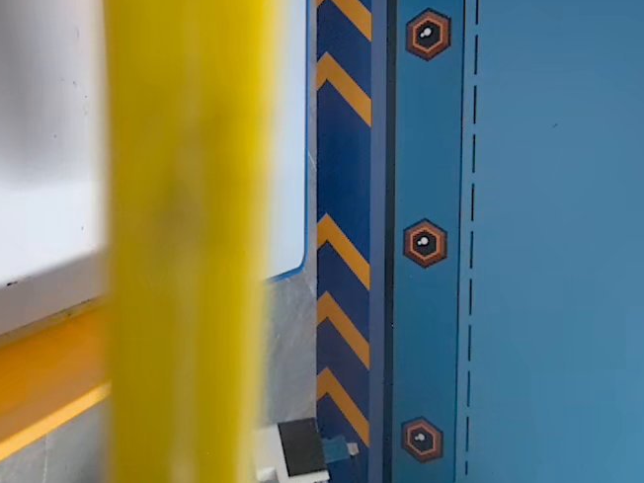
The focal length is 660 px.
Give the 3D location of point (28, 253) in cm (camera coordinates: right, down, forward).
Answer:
(-15.8, 0.6, 33.1)

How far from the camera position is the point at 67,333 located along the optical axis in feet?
1.139

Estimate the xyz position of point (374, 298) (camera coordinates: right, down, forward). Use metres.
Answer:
(0.046, 0.056, 0.739)

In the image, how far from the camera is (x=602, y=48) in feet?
2.098

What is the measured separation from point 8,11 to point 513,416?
58.4 centimetres

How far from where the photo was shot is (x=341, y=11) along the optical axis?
70.6 centimetres

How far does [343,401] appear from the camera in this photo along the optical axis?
77.0 centimetres

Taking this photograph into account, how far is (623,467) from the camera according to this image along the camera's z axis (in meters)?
0.682

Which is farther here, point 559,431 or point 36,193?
point 559,431

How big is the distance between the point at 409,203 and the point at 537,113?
0.451 ft

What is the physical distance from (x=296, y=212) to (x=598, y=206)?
0.855ft

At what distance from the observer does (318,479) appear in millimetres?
428

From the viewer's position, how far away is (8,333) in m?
0.321

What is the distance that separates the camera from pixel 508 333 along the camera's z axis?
2.295 ft

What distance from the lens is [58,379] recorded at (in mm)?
302

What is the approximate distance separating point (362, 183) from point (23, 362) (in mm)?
470

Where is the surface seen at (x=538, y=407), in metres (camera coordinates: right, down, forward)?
(0.192, 0.146, 0.699)

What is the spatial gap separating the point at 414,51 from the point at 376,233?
0.175 m

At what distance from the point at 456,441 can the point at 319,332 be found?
0.170m
